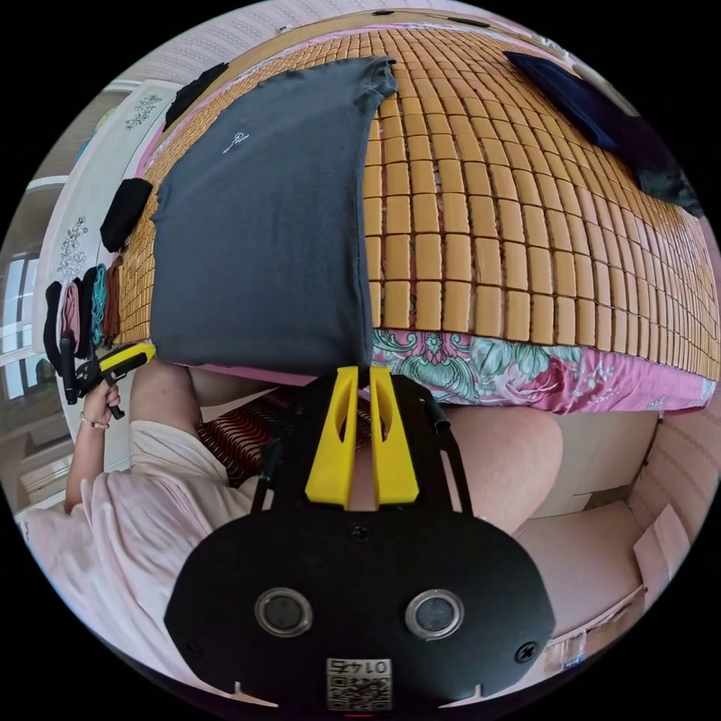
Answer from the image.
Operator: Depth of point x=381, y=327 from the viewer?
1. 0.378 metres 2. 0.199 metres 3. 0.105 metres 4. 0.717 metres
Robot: 2
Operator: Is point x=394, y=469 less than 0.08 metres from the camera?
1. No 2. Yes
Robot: 2
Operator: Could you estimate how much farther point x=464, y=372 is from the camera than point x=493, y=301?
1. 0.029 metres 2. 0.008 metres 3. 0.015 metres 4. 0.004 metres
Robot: 1
